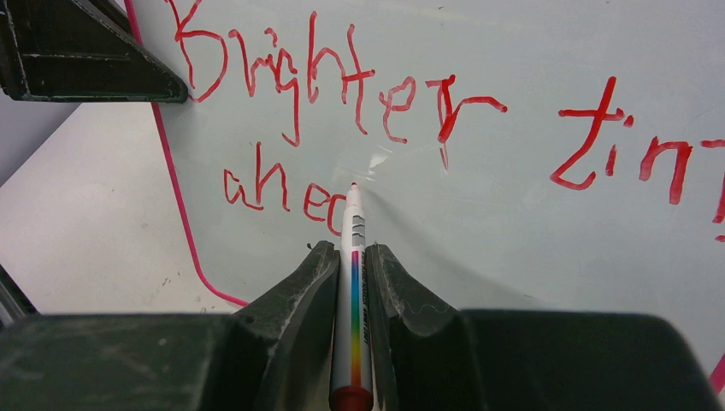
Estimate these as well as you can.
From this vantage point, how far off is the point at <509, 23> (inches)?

I'd say 5.8 inches.

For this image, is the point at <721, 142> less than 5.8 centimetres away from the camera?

nope

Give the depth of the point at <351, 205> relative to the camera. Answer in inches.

Its depth is about 6.7 inches.

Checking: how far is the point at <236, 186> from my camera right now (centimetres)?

Roughly 25.5 centimetres.

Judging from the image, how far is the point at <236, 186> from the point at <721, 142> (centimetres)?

roughly 24.8 centimetres

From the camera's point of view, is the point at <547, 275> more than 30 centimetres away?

nope

